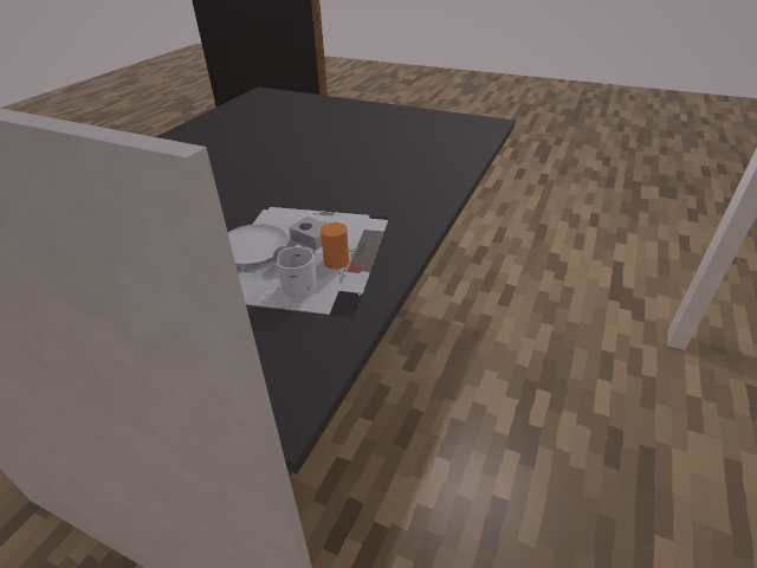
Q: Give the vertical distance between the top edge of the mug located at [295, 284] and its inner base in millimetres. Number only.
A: 66
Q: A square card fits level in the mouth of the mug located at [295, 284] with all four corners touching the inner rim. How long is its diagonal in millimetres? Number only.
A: 66
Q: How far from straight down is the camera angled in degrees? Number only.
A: 52
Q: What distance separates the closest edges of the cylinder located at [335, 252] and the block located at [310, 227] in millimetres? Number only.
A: 37
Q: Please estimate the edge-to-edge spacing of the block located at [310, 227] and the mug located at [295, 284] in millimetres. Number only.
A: 66
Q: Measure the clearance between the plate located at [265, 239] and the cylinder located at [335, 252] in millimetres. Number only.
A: 90
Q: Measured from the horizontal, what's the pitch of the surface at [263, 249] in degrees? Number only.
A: 0
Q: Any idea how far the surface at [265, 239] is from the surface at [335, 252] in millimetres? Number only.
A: 202
